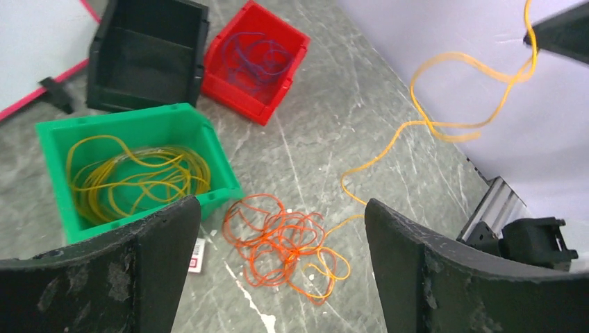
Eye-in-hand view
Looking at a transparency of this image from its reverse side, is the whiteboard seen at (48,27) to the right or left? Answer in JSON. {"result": "right"}
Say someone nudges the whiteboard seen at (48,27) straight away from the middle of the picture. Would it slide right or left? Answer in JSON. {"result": "left"}
